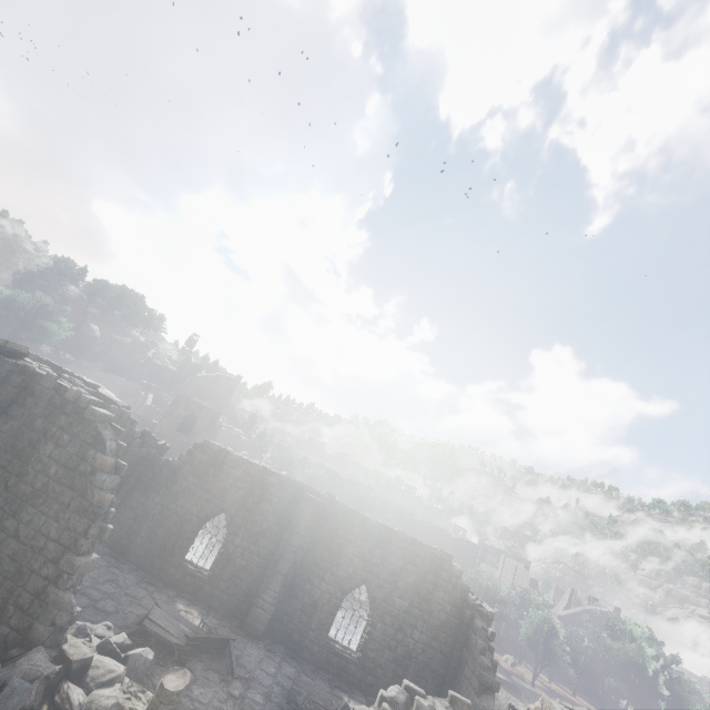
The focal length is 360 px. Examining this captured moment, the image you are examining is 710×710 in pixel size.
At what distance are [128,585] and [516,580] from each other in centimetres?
7938

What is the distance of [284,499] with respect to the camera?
1928 cm

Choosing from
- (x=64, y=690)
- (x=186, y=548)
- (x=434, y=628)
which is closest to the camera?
(x=64, y=690)

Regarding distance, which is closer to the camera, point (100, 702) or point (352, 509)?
point (100, 702)

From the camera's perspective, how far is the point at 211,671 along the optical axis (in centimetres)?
1295

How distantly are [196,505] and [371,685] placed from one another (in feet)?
39.6

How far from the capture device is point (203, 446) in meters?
20.2

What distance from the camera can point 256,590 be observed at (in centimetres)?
1786

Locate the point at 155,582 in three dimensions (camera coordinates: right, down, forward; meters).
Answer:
(-9.77, 11.19, 17.42)

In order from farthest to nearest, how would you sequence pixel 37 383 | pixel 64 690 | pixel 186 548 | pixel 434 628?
pixel 186 548 → pixel 434 628 → pixel 37 383 → pixel 64 690

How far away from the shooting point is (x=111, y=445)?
11062 mm

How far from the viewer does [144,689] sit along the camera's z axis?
10.2m

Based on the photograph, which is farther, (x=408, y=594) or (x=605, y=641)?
(x=605, y=641)

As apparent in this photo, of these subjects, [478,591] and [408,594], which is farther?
[478,591]

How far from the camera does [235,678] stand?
13141 millimetres

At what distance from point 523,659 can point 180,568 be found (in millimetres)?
63736

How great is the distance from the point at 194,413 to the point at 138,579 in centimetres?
3042

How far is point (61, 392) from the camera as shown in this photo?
1153 centimetres

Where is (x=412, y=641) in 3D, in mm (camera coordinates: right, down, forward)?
(2754, 13821, 17109)

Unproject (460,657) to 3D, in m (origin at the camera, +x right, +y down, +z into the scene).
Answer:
(4.95, 14.13, 16.59)

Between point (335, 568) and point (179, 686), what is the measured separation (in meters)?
12.6

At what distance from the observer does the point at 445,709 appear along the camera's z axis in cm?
893

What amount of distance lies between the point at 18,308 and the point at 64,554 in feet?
220
